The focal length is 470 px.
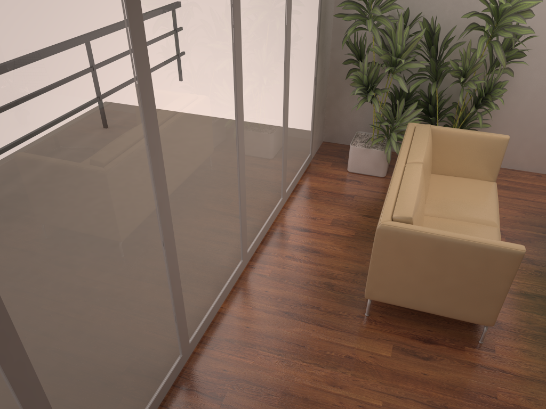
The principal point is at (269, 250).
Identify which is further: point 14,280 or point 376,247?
point 376,247

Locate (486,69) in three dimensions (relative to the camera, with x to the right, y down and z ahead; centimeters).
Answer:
(206, -172, 448)

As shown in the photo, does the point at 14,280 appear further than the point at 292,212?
No

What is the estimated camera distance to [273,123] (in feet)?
12.4

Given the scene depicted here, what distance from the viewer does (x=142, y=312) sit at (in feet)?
7.77

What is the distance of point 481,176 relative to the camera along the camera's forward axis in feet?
13.9

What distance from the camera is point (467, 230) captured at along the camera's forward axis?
3.56 metres

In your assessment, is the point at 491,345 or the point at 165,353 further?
the point at 491,345

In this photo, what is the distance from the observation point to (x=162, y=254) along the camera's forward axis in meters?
2.45

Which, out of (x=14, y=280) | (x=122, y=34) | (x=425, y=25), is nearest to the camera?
(x=14, y=280)

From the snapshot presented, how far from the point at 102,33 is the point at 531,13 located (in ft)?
12.5

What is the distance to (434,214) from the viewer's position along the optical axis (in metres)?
3.78

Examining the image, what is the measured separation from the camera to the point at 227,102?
283 centimetres

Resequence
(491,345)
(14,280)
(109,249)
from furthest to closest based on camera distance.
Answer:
(491,345), (109,249), (14,280)

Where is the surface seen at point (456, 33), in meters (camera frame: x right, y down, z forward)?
(1.86, -2.17, 4.70)

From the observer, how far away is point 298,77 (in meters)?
4.20

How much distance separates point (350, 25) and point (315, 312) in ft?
10.7

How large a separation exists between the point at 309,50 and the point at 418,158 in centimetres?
157

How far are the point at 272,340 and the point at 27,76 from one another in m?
2.27

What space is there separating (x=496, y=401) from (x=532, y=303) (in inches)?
41.6

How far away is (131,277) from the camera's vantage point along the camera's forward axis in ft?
7.23

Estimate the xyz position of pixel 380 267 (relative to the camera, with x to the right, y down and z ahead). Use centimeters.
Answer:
(73, 11, 312)

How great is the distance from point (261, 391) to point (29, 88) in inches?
83.0
